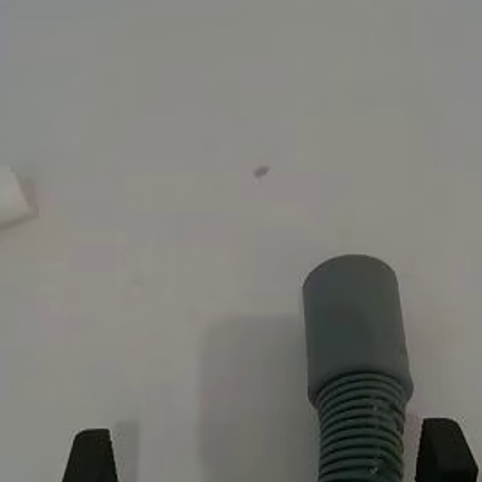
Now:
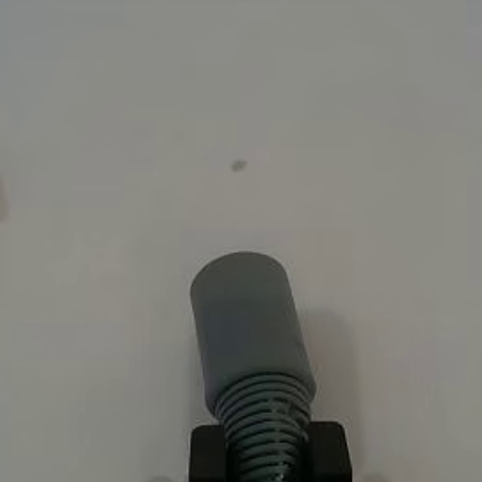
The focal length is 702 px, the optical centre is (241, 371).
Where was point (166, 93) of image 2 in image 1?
[191, 101]
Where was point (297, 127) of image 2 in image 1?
[316, 135]
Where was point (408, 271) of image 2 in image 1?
[419, 274]
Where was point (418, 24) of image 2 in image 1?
[434, 38]
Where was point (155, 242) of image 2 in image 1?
[180, 243]
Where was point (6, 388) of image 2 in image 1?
[37, 378]
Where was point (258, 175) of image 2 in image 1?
[278, 180]
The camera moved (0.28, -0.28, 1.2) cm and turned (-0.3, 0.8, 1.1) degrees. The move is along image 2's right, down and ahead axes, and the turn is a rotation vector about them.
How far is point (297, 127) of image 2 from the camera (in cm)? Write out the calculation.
In image 1: (316, 135)
Lens distortion: small
Corrected for the turn = (316, 135) rotated by (0.3, -0.8, -1.1) degrees = (302, 130)
Shift in x = 302 - 297 = 5 px, too small to triangulate
Depth by eye: about 24.1 cm
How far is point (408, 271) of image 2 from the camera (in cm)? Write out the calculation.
In image 1: (419, 274)
Lens distortion: small
Corrected for the turn = (419, 274) rotated by (0.3, -0.8, -1.1) degrees = (407, 267)
Shift in y = 267 - 271 = -4 px, too small to triangulate
Depth by eye: about 20.8 cm
